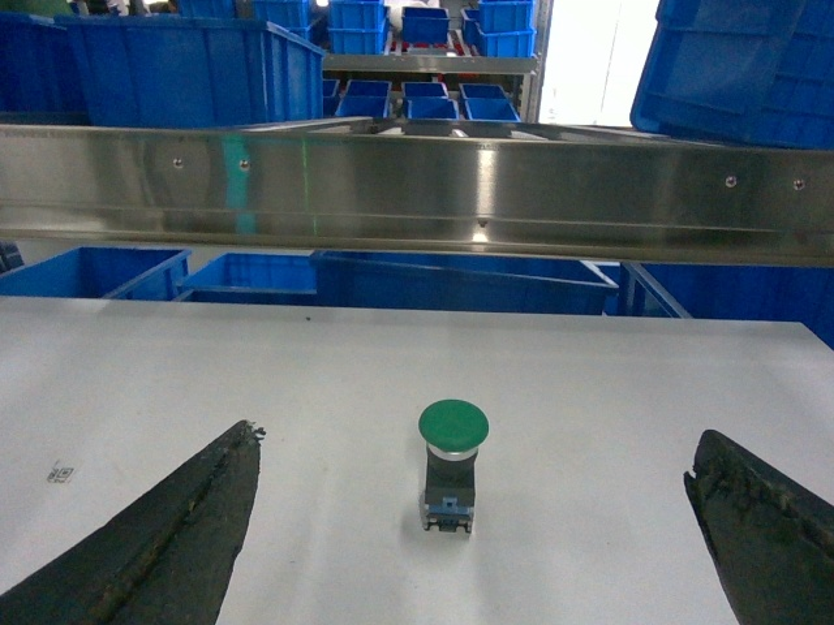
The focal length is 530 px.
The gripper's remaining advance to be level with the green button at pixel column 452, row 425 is 5.8 inches.
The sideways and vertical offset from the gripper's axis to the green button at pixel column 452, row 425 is 0.2 inches right and 4.9 inches down.
